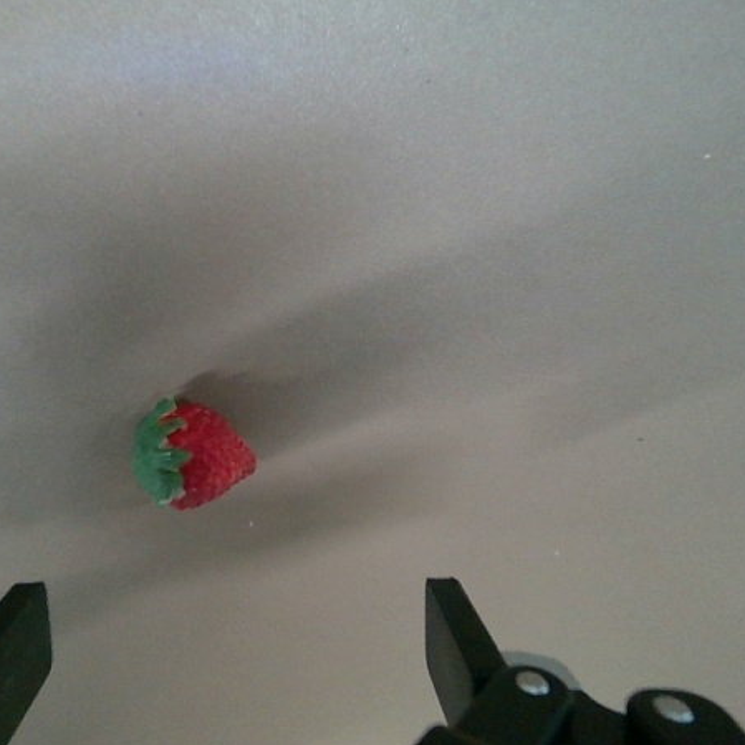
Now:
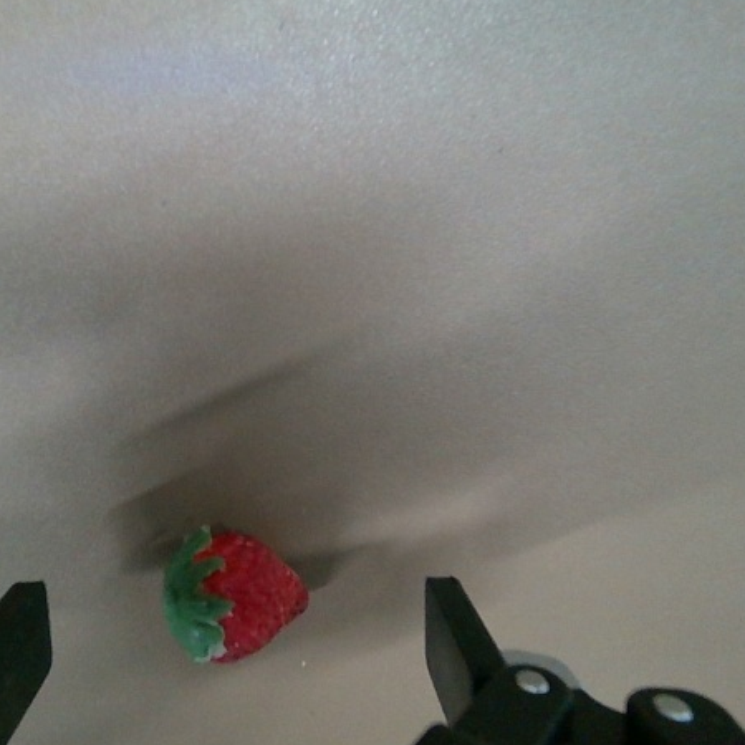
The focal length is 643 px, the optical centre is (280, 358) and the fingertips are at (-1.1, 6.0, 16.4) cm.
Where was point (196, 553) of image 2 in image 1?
[161, 417]
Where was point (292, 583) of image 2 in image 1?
[242, 447]
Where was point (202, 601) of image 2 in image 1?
[166, 452]
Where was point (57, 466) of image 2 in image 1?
[41, 358]
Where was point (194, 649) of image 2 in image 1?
[158, 494]
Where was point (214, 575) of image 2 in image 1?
[176, 432]
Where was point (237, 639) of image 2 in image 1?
[195, 485]
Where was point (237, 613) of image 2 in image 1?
[195, 462]
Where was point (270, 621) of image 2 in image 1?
[223, 472]
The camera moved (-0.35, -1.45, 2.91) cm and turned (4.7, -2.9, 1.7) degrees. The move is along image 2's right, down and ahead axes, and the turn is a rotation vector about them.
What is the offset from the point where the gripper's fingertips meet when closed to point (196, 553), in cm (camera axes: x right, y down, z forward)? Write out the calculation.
In image 1: (161, 417)
Lens distortion: small
Corrected for the turn = (161, 417) rotated by (-4.7, 2.9, -1.7) degrees = (196, 473)
Parallax in y = 473 - 553 = -80 px
Pixels from centre = 473 - 358 = 115 px
Depth = (focal length * move down - pixels from centre * move ahead) / parallax = (643 * (-1.45) - 115 * 2.91) / (-80) = (-932.35 - 334.65) / (-80) = -1267 / (-80) = 15.8 cm
Right of the camera = (x - centre x) * depth / focal length = (196 - 280) * 15.8 / 643 = -2.1 cm
Down from the camera = (y - centre y) * depth / focal length = (553 - 358) * 15.8 / 643 = 4.8 cm
Offset = (right, down, depth) - fingertips = (-2.1, 4.8, 15.8) - (-1.1, 6.0, 16.4) = (-1.0, -1.2, -0.6) cm
Between the fingers? maybe
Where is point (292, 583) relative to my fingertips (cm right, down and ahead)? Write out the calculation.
In image 1: (242, 447)
Lens distortion: small
Corrected for the turn = (242, 447) rotated by (-4.7, 2.9, -1.7) degrees = (278, 502)
Parallax in y = 502 - 583 = -81 px
Pixels from centre = 502 - 358 = 144 px
Depth = (focal length * move down - pixels from centre * move ahead) / parallax = (643 * (-1.45) - 144 * 2.91) / (-81) = (-932.35 - 419.04) / (-81) = -1351.39 / (-81) = 16.7 cm
Right of the camera = (x - centre x) * depth / focal length = (292 - 280) * 16.7 / 643 = 0.3 cm
Down from the camera = (y - centre y) * depth / focal length = (583 - 358) * 16.7 / 643 = 5.8 cm
Offset = (right, down, depth) - fingertips = (0.3, 5.8, 16.7) - (-1.1, 6.0, 16.4) = (1.4, -0.2, 0.3) cm
Between the fingers? yes
